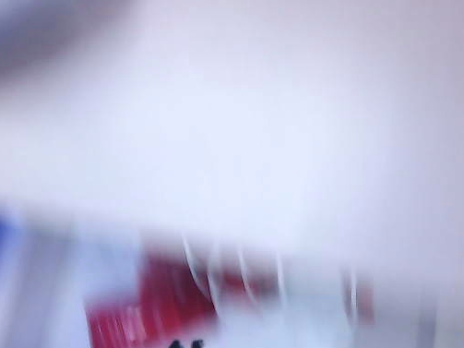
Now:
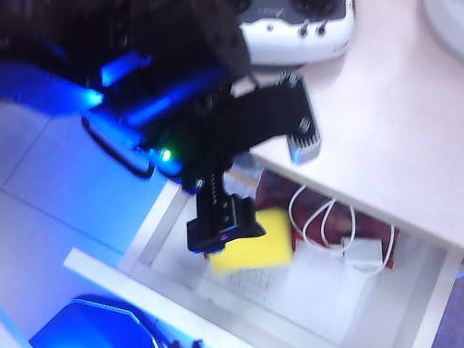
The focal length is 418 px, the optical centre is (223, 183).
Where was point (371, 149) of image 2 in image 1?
[215, 136]
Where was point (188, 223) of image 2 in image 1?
moved
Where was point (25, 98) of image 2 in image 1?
moved
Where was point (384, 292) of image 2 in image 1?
[374, 346]
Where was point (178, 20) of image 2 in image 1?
moved
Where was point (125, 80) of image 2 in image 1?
moved
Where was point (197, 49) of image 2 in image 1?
moved
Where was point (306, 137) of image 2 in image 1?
moved
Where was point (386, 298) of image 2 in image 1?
out of view
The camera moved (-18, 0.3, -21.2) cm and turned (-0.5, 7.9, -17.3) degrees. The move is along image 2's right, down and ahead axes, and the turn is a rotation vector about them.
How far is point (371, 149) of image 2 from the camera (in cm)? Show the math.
In image 1: (215, 136)
Lens distortion: small
With the camera's turn undone = (215, 136) rotated by (0.5, -7.9, 17.3) degrees = (173, 123)
Disparity in x = 173 - 371 = -198 px
Pixels from centre = 173 - 223 = -50 px
Depth = (focal length × move right - pixels from centre × move ahead) / disparity = (418 × (-18) - (-50) × (-21.2)) / (-198) = (-7524 - 1060) / (-198) = -8584 / (-198) = 43.4 cm
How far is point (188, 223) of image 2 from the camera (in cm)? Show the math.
In image 1: it moved, so can't triangulate
Depth by eye ≈ 34.7 cm
